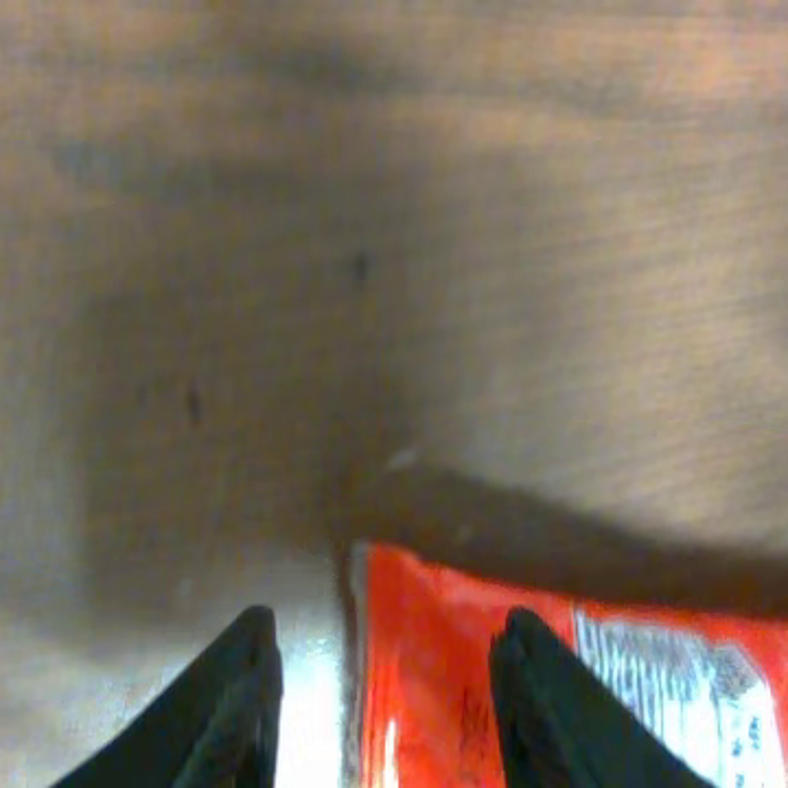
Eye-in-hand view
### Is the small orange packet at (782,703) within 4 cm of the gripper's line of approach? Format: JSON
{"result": false}

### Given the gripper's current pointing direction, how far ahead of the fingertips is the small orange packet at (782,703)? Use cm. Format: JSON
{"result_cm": 1.4}

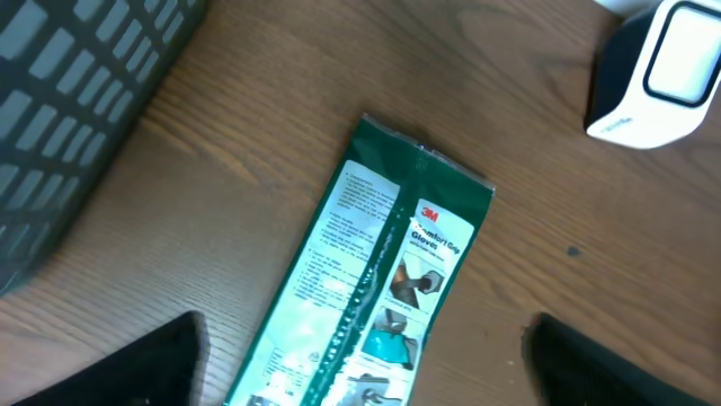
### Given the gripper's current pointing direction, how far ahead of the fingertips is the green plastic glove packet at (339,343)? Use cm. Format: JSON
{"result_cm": 13.6}

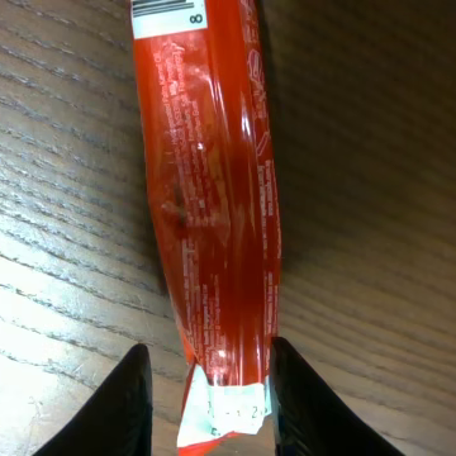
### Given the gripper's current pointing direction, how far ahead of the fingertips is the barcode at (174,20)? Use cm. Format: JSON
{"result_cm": 1.7}

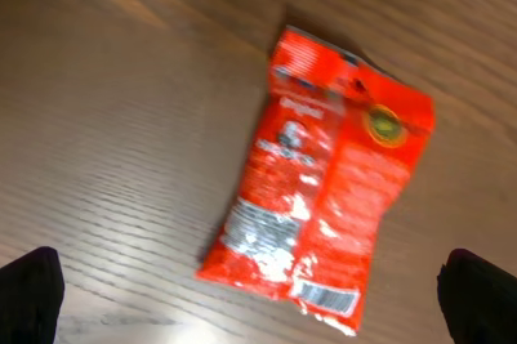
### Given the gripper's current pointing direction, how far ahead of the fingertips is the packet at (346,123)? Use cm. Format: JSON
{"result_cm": 15.3}

